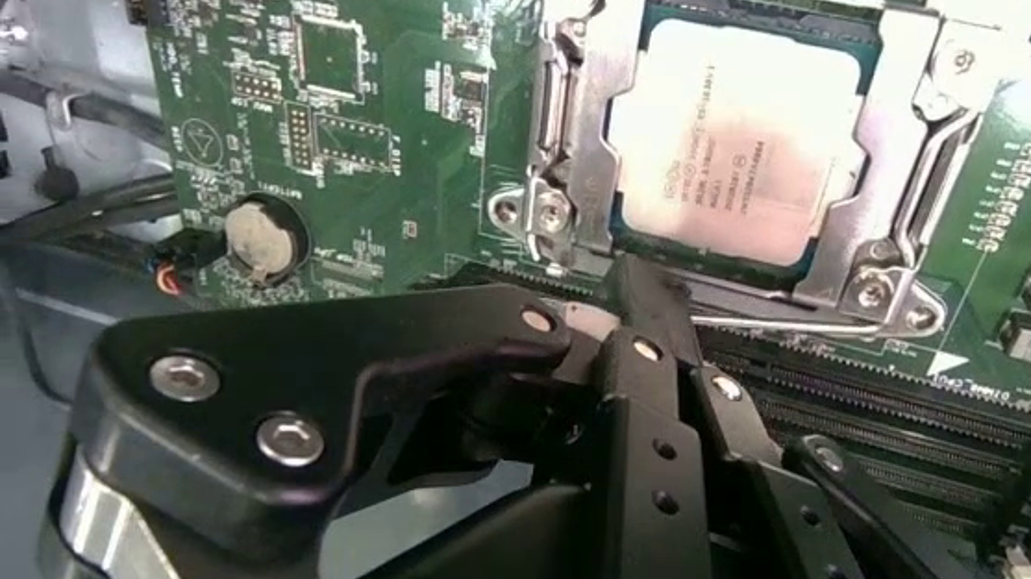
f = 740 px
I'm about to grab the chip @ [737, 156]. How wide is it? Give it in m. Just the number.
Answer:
0.049
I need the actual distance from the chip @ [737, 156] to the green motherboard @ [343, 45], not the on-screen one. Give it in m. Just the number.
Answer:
0.092
